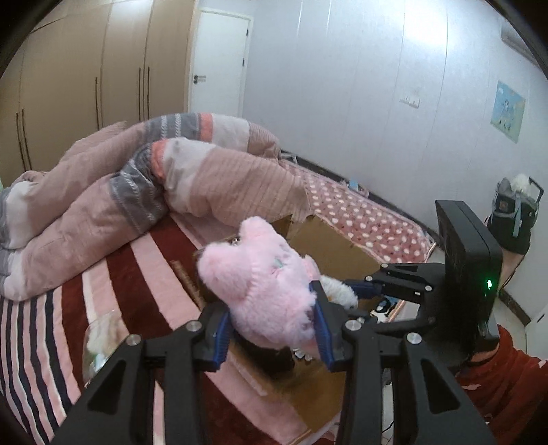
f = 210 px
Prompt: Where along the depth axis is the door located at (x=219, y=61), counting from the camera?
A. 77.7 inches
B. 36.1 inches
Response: A. 77.7 inches

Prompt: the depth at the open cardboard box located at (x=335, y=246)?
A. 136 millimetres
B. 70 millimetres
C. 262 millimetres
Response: C. 262 millimetres

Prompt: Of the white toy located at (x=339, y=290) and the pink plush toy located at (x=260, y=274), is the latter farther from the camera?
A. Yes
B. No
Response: B. No

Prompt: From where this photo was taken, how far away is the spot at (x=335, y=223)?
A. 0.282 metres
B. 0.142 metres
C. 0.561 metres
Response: C. 0.561 metres

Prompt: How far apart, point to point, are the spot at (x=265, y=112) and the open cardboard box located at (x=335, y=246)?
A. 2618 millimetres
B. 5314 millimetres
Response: A. 2618 millimetres

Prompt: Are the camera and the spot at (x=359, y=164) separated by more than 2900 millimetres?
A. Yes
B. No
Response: B. No

